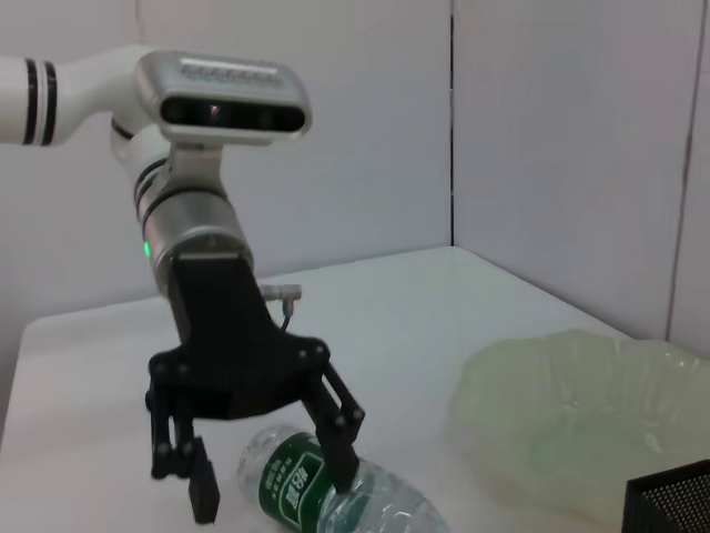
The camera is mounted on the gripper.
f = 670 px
Looking through the camera, the point at column 506, row 222 is about 0.884 metres away.
For the point at column 79, row 184 versus the point at column 455, row 342, closer to the camera is the point at column 455, row 342.
Between the point at column 162, row 47 and the point at column 229, row 430, the nearer to the camera turns out to be the point at column 229, row 430.
In this image, the depth of the point at column 591, row 238 is roughly 0.741 metres.
Along the camera's viewing axis, the point at column 642, row 395 is 0.550 metres out.
The point at column 591, row 238 and the point at column 229, row 430 sit about 0.436 metres from each other.
